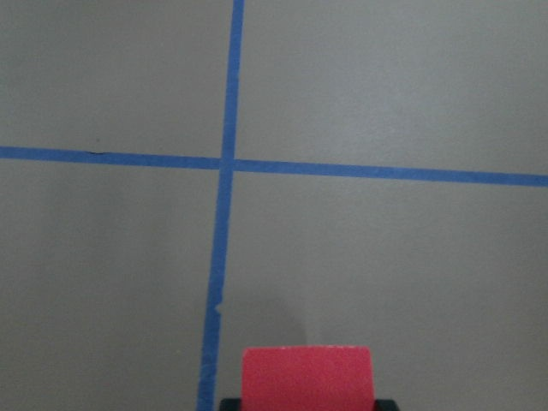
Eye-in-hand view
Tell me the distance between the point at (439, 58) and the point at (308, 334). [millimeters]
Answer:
Straight line: 256 mm.
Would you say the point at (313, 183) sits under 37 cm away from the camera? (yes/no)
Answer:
yes
